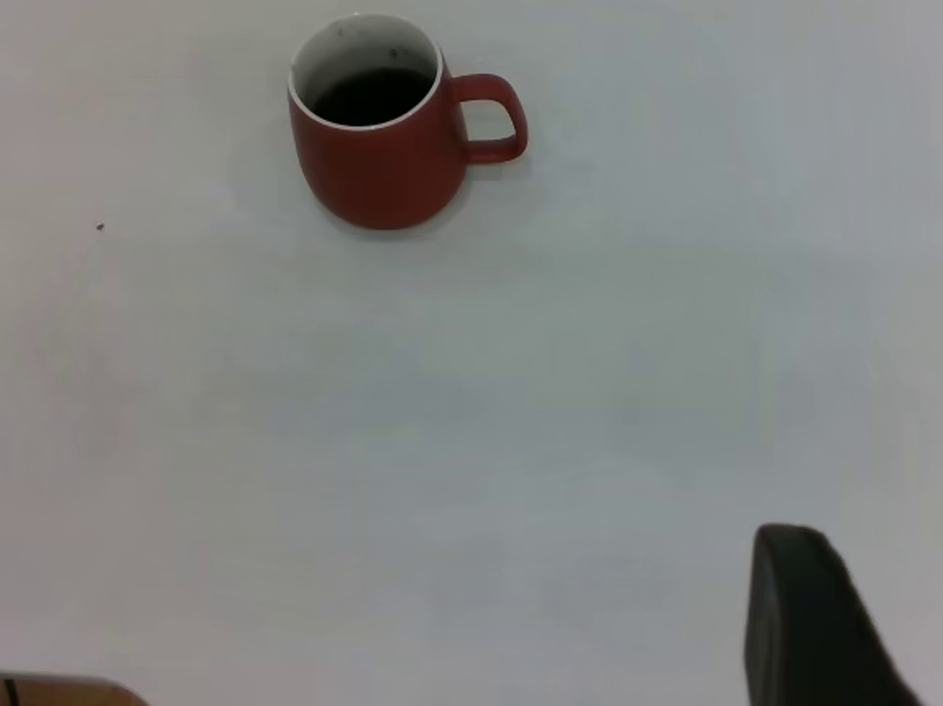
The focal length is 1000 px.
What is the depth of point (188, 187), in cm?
57.8
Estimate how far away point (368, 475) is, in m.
0.495
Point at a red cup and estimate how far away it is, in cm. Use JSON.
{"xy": [381, 128], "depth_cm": 48.0}
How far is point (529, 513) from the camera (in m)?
0.486
